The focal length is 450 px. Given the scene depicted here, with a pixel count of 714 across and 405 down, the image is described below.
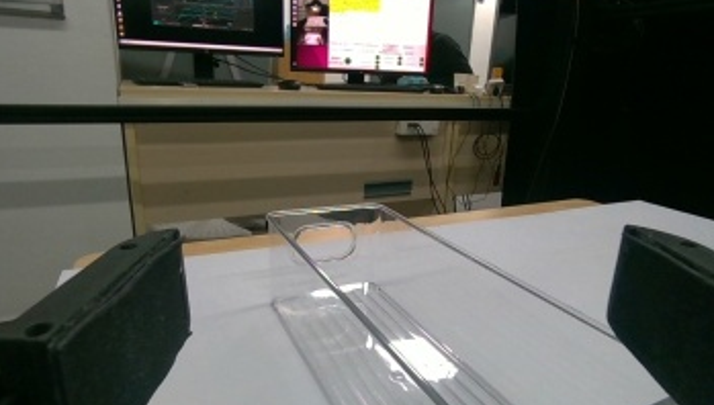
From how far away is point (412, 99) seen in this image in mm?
1708

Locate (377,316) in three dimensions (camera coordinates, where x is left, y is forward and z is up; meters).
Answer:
(-0.014, 0.311, -0.080)

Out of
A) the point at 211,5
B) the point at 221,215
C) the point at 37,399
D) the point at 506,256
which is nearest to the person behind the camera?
the point at 37,399

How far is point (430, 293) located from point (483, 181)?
172.2 cm

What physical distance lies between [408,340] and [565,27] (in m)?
1.495

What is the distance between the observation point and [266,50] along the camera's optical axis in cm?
179.6

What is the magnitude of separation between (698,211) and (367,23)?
1.365 meters

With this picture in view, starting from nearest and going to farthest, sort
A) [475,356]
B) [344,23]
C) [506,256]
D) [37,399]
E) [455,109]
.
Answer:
[37,399], [475,356], [506,256], [455,109], [344,23]

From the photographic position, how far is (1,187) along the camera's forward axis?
119.5 cm

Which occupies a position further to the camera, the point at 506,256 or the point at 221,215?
the point at 221,215

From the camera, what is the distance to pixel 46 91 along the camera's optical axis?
117.7cm

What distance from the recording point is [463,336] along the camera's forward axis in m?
0.313

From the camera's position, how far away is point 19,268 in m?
1.270

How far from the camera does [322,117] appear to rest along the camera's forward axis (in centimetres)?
121.9

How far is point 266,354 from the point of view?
0.285m

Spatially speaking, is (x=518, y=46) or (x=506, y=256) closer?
(x=506, y=256)

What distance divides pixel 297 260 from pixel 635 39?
63.88 inches

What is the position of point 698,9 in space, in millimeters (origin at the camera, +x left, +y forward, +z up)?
(-920, 1216, 520)

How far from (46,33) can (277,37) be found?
2.770ft

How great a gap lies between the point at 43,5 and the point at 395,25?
1.270 meters

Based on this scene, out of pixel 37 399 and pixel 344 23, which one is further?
pixel 344 23

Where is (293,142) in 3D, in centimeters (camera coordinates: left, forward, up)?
(22.0, 154.0, 20.7)

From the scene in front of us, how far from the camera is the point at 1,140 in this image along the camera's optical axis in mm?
1167
